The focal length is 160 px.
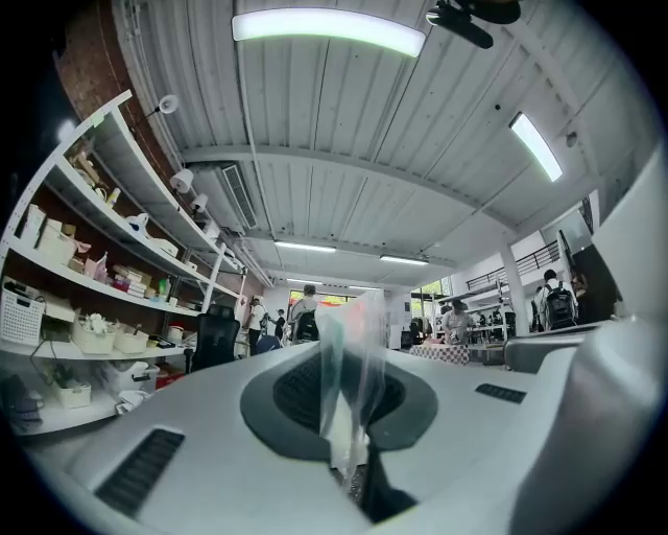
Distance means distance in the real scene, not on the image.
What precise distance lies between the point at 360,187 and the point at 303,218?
4.204 ft

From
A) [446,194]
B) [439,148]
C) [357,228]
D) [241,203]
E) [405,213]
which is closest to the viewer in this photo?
[439,148]

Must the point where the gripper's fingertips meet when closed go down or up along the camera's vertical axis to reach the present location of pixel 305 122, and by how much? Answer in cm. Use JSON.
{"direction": "up", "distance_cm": 158.8}

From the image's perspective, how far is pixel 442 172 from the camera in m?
1.701

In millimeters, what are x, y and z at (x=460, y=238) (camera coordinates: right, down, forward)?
(2859, -600, 2950)

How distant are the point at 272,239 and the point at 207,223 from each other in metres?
1.624

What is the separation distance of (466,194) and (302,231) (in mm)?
3113

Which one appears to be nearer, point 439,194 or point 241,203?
point 439,194

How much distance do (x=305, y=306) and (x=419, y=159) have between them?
2.355 metres

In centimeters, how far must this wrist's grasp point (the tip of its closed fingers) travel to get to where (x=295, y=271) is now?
534.3

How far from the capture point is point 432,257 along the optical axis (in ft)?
12.727

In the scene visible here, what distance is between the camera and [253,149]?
1.387 m

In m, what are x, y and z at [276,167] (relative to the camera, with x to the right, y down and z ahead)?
(-0.785, -1.342, 1.891)

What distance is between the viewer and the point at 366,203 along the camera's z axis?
244.2 cm

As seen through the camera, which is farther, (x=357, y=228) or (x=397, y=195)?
(x=357, y=228)

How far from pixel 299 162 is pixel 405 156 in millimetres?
1280

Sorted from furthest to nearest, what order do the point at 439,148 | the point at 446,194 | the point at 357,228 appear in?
the point at 357,228 → the point at 446,194 → the point at 439,148

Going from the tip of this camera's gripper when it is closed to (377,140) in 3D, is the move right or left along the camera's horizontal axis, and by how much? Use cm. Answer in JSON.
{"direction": "right", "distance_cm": 48.9}

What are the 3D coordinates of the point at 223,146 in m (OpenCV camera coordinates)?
(-1.379, -1.497, 1.464)

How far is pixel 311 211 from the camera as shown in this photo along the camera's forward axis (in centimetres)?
272.0

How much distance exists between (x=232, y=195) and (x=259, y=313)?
288.6cm

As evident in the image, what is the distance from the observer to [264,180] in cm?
208.1

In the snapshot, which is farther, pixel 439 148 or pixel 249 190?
pixel 249 190

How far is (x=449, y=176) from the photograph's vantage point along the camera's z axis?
171.2 cm

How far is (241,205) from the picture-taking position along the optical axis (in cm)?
219.5

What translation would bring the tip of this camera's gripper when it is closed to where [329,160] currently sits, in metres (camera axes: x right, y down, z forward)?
(-0.054, -1.243, 1.480)

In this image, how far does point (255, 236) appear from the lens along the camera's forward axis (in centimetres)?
326.4
